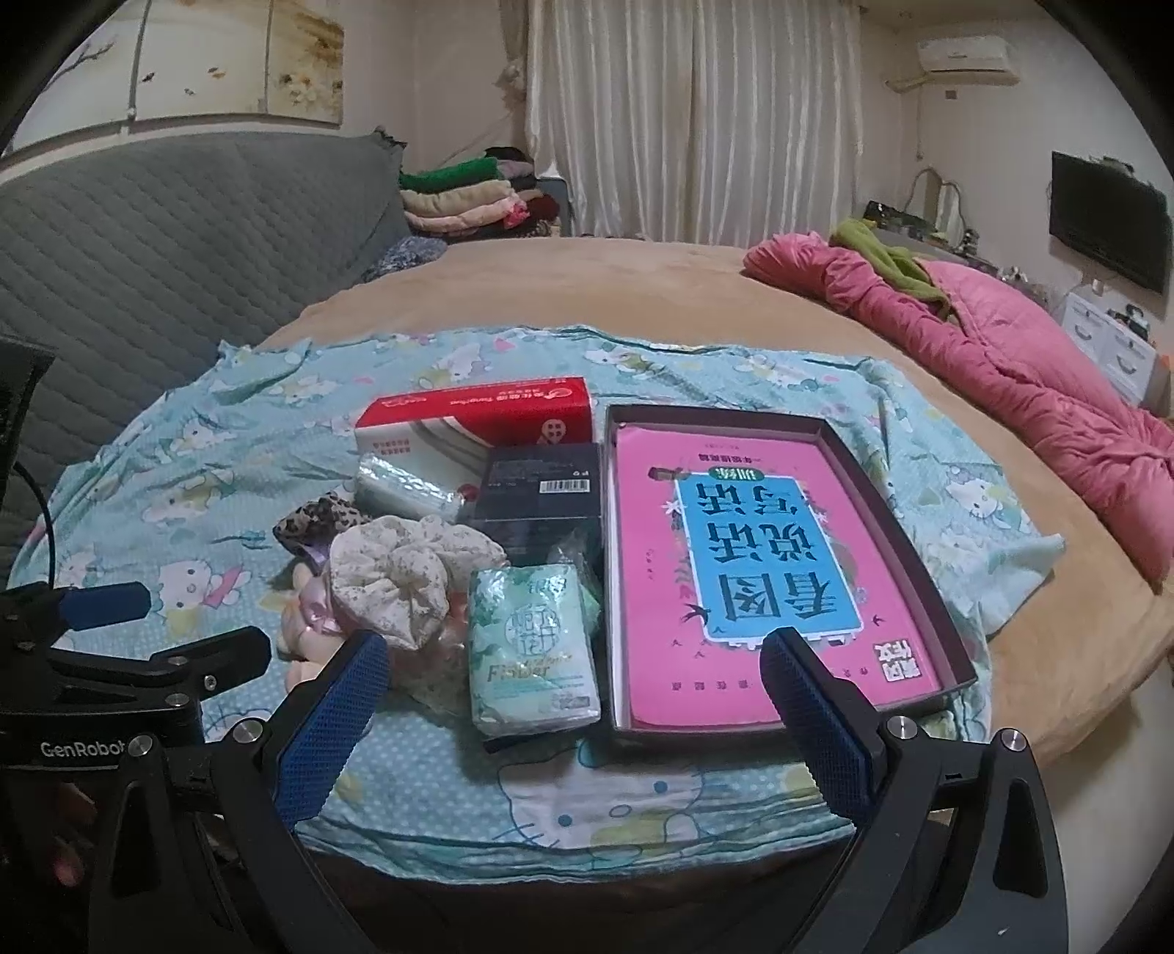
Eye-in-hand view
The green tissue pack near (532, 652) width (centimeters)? It's about 5.4 cm across.
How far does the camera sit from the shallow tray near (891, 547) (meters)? 0.285 m, roughly.
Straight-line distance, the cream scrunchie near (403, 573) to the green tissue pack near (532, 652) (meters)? Close to 0.074 m.
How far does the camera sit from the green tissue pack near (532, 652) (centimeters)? 18.6 cm from the camera.
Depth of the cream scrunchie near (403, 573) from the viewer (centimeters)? Roughly 20.7 cm from the viewpoint.
